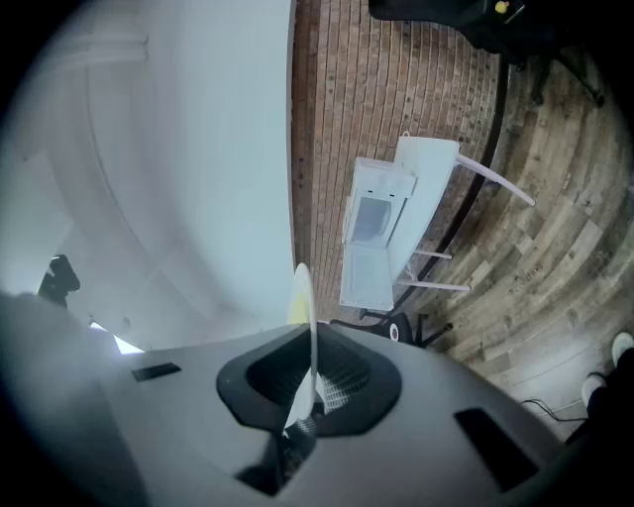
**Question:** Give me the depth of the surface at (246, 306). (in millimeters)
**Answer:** 2554 millimeters

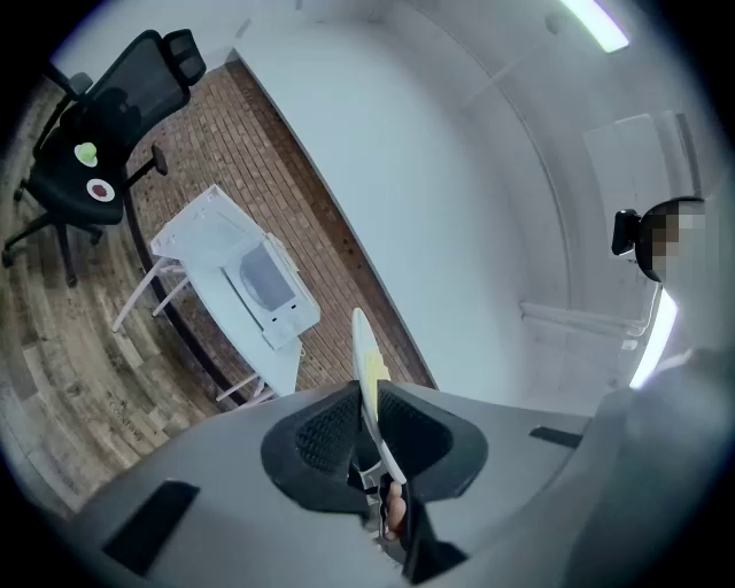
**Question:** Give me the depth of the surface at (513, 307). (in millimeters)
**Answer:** 1529 millimeters

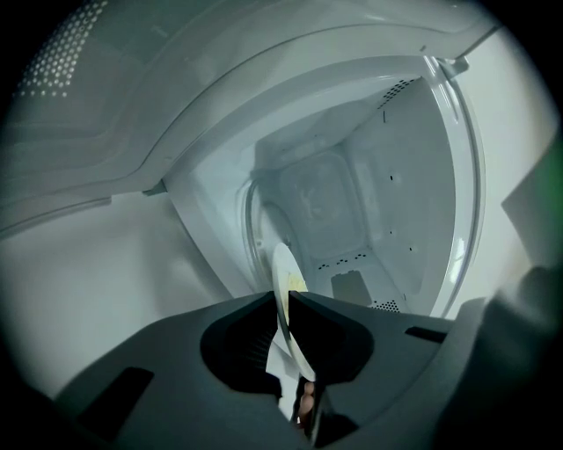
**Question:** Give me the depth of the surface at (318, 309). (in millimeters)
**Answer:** 67 millimeters

